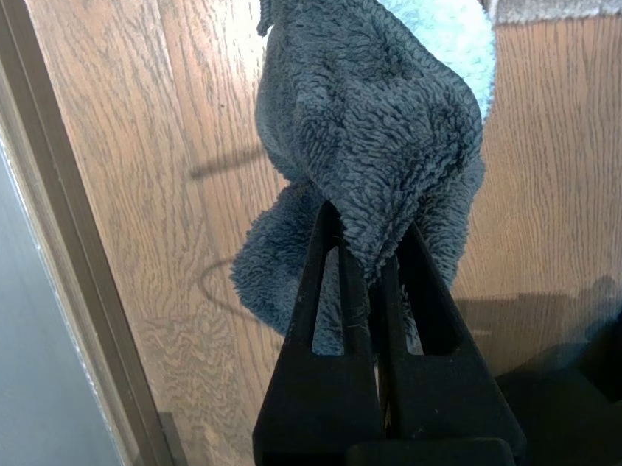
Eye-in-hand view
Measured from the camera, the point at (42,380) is 459 millimetres away.
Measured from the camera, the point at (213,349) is 594 millimetres away.
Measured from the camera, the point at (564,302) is 550 millimetres away.
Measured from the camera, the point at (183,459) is 670 millimetres away.
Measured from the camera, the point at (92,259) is 524 millimetres away.
